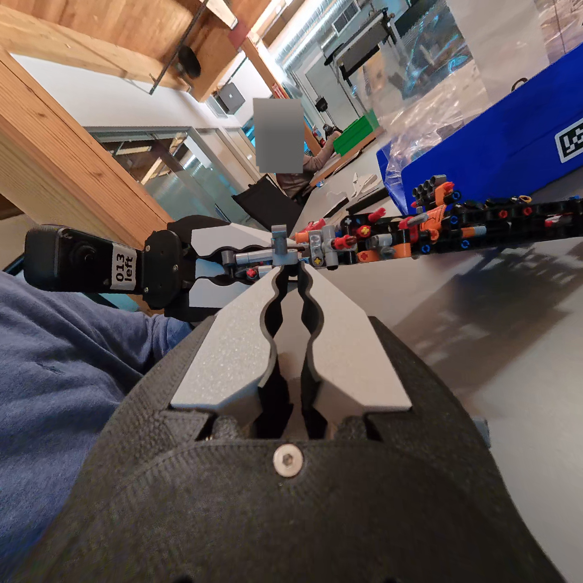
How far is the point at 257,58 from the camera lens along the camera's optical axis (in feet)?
13.097

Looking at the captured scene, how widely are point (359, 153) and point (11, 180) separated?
140.1cm

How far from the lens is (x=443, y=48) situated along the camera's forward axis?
0.212 m

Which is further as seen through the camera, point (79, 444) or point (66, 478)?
point (79, 444)

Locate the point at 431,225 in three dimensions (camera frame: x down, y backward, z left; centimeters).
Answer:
(-4.1, -15.1, -8.7)

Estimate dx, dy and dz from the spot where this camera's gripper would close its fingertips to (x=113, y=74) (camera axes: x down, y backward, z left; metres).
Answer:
(-2.583, -2.777, 2.130)

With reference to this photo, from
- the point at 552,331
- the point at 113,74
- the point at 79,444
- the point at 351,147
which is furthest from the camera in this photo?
the point at 113,74

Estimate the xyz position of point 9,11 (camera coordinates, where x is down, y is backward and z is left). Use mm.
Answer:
(-2375, -2078, 2395)

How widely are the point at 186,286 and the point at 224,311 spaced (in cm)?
13.8

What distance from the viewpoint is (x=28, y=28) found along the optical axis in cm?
215.8

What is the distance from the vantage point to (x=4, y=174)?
52.1cm

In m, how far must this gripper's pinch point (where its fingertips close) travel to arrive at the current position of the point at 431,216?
0.095

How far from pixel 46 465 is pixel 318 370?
271 mm

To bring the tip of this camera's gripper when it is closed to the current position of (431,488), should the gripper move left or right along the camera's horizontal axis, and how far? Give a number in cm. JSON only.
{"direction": "right", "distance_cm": 2.6}

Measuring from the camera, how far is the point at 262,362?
7.5 centimetres

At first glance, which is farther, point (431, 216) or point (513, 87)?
point (513, 87)

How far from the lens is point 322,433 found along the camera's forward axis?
20.8 cm

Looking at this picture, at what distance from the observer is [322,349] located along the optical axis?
0.080 metres

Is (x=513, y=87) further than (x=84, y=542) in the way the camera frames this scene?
Yes

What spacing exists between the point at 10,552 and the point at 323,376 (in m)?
0.261

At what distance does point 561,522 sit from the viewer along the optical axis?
0.336ft

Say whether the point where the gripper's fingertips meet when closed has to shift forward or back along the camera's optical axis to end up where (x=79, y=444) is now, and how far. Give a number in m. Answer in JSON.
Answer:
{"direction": "forward", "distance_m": 0.072}

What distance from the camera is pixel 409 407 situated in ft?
0.208

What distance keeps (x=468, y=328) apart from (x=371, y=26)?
172.2 centimetres

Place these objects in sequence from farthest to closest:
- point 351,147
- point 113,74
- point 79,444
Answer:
point 113,74 > point 351,147 > point 79,444

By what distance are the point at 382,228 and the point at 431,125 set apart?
26.5 centimetres

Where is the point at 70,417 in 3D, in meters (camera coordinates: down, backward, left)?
(0.118, -0.228, 0.206)
